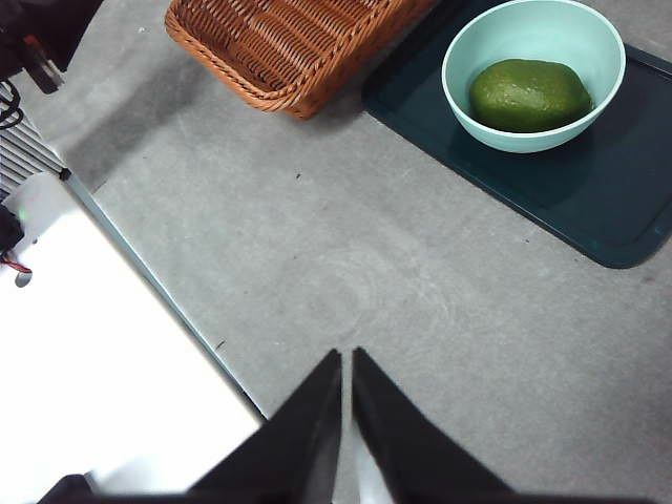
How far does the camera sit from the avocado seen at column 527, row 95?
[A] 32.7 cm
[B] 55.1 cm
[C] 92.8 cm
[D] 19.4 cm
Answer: A
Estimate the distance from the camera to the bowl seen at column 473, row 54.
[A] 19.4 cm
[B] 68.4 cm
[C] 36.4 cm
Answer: C
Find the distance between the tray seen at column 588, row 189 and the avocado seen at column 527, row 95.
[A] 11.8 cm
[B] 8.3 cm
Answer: B
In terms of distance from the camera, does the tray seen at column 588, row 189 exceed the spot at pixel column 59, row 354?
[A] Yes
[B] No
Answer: B
